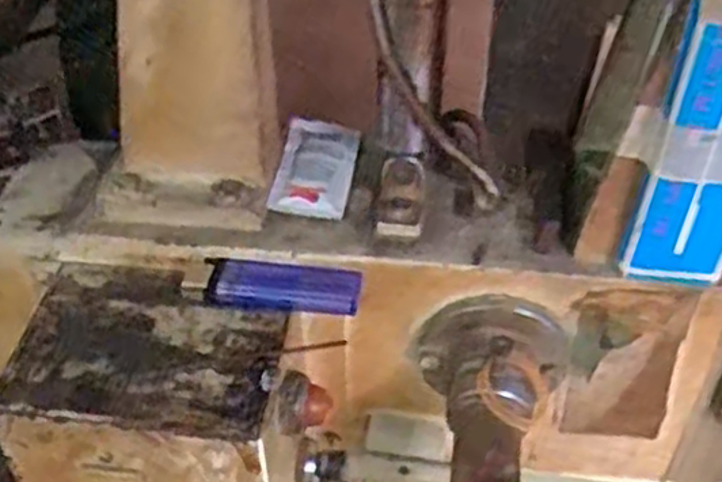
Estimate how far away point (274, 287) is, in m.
0.404
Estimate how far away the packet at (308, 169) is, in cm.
45.6
